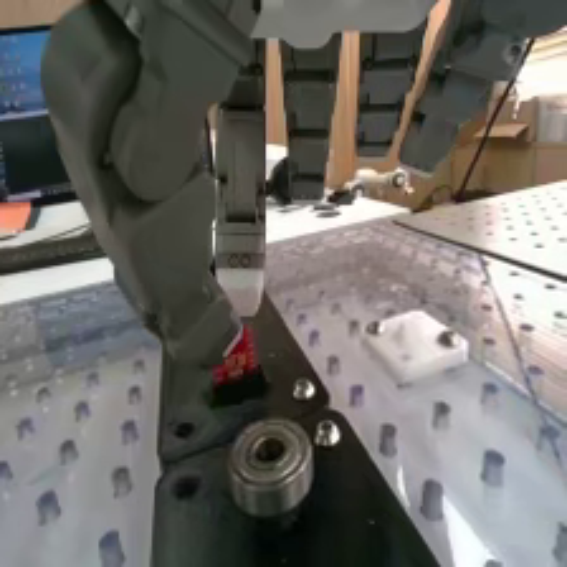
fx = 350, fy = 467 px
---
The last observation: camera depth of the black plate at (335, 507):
9.8 centimeters
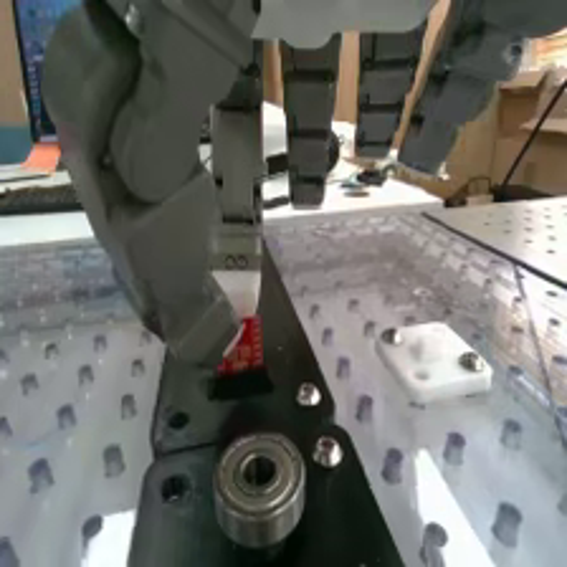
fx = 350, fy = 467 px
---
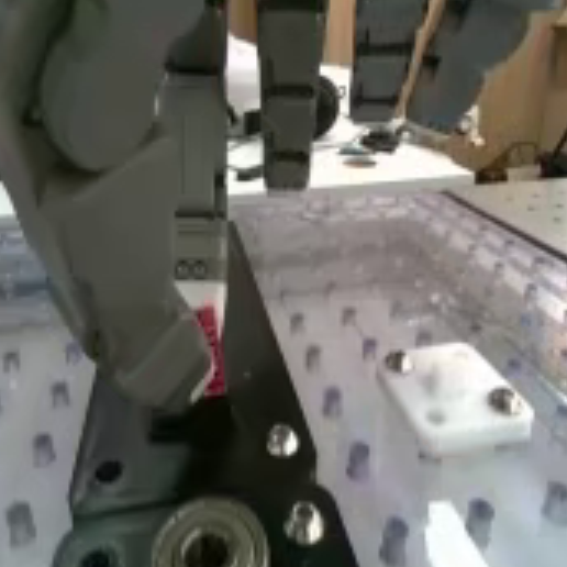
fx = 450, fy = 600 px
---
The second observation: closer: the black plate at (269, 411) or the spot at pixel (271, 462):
The spot at pixel (271, 462)
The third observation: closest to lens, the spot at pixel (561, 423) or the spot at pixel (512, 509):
The spot at pixel (512, 509)
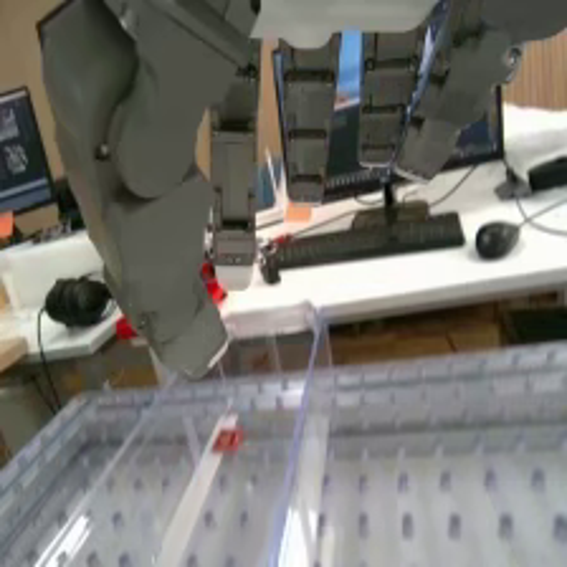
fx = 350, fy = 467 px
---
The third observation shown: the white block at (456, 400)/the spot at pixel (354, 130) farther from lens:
The spot at pixel (354, 130)
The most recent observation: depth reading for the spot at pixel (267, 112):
231.4 centimeters
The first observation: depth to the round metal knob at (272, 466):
9.2 centimeters
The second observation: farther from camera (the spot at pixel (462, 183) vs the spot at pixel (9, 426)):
The spot at pixel (462, 183)
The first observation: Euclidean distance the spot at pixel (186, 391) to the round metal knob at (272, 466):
7.4 centimeters
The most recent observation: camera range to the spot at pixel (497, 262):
61.0 centimeters
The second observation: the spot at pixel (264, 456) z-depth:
9.3 centimeters
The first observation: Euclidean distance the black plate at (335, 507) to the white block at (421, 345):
8.9 centimeters
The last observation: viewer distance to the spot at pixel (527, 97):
195.3 centimeters
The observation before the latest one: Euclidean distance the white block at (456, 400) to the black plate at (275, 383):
6.0 centimeters
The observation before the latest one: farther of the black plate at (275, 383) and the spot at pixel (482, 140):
The spot at pixel (482, 140)
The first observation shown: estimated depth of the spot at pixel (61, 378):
19.9 centimeters
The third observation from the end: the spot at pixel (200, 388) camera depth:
14.2 centimeters
